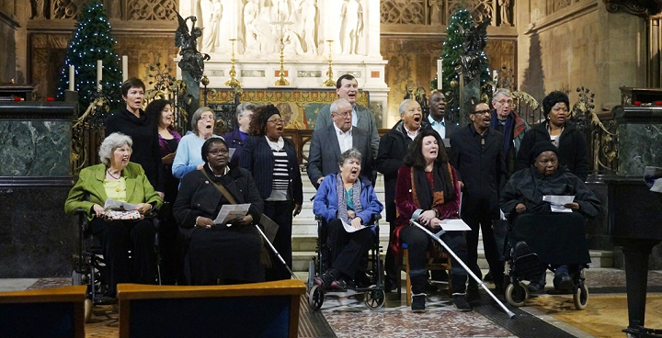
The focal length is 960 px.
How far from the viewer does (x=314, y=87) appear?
51.9ft

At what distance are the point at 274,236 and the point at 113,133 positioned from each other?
55.0 inches

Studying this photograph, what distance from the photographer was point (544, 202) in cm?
728

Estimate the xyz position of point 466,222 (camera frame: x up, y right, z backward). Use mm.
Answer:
(-438, 1104, -7785)

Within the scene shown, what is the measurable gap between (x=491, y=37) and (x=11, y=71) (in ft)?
30.9

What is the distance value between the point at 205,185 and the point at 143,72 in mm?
12361

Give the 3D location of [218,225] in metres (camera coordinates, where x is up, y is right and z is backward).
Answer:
(-0.39, -0.79, -6.68)

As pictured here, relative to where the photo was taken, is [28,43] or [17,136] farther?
[28,43]

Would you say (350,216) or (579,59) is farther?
(579,59)

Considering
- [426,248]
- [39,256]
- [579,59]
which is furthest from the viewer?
[579,59]

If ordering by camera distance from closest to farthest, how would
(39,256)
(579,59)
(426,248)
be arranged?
1. (426,248)
2. (39,256)
3. (579,59)

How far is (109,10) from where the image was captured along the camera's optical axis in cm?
1884

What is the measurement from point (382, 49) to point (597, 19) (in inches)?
182

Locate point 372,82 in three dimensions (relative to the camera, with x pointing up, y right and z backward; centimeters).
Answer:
(147, 71, -1622)

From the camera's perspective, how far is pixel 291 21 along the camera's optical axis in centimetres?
1644

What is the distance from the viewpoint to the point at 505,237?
7598mm

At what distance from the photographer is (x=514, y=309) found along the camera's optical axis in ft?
23.1

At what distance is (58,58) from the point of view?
18578 millimetres

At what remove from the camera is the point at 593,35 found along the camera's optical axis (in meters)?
16.4

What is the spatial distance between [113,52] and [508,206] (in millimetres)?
11605

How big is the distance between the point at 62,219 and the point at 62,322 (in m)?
5.81

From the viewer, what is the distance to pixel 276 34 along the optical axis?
53.8 feet

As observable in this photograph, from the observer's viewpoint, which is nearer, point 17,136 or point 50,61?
point 17,136
